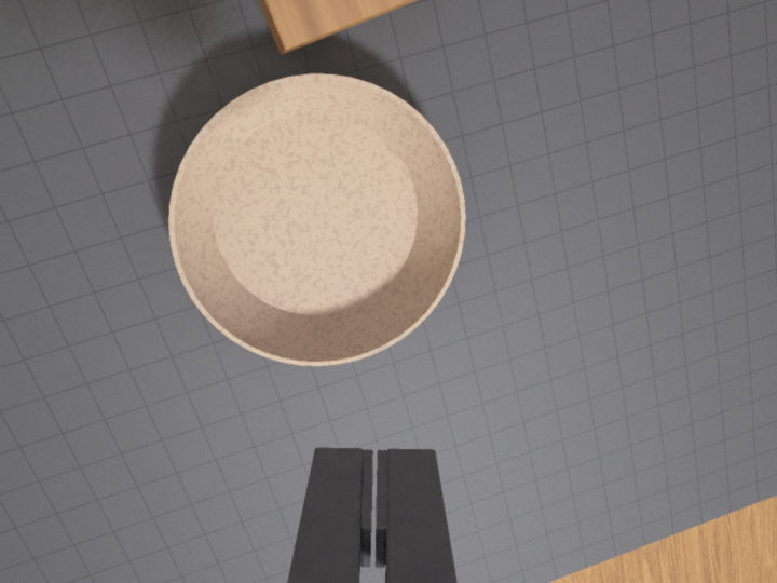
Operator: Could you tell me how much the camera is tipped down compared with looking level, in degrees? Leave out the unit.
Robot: 69
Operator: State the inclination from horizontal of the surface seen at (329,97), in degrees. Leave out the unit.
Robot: 58
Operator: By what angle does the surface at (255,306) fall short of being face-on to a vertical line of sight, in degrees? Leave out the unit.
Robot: 55
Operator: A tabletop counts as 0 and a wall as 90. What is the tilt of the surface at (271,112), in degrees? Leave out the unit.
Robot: 56
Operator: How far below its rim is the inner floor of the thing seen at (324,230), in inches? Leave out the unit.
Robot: 0.8
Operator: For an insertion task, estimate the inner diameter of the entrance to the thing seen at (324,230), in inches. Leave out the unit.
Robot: 3.9
